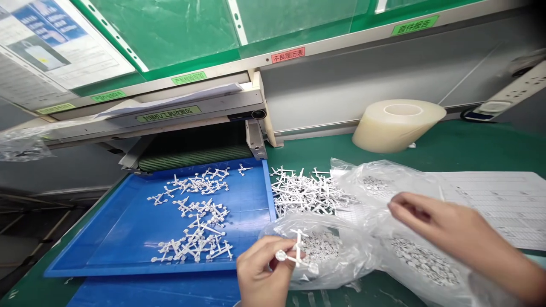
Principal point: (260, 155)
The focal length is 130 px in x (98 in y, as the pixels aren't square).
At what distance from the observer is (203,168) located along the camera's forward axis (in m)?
0.569

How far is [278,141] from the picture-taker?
61.4cm

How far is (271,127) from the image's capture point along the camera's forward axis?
0.515 meters

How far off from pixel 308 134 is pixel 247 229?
0.521 m

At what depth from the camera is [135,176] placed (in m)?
0.565

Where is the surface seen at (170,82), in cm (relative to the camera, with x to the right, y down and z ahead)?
(-22.7, -24.5, 34.0)

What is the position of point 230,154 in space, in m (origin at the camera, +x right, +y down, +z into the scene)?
(-0.092, -0.002, 0.428)

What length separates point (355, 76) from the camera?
1.533 feet

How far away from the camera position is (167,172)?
596 millimetres

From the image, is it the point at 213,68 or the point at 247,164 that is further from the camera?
the point at 247,164

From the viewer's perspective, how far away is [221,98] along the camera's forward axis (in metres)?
0.238

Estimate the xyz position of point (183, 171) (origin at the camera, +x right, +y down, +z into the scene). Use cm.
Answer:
(-33.9, 9.8, 59.7)

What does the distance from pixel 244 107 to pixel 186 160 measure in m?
0.317

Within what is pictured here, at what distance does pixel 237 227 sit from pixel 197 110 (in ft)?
1.317

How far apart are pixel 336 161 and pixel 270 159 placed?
233mm

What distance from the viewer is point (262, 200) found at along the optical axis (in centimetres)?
42.4

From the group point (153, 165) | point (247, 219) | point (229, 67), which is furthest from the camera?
point (153, 165)

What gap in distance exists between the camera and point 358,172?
1.077 feet

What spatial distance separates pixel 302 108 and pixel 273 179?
0.359 metres

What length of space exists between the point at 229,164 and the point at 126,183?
41.4cm

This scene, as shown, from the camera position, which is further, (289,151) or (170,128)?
(289,151)

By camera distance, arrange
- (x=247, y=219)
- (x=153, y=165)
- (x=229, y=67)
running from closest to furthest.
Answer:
1. (x=229, y=67)
2. (x=247, y=219)
3. (x=153, y=165)

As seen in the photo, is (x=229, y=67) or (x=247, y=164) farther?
(x=247, y=164)
